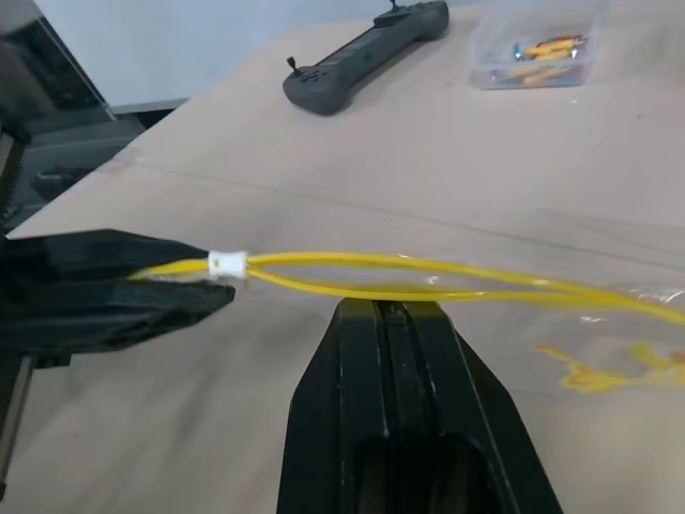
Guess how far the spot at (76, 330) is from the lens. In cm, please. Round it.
The spot at (76, 330) sits about 11 cm away.
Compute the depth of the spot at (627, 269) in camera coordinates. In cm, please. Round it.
Around 21 cm.
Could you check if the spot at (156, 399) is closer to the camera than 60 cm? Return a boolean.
true
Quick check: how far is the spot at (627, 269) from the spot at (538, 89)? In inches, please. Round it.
That's roughly 8 in.
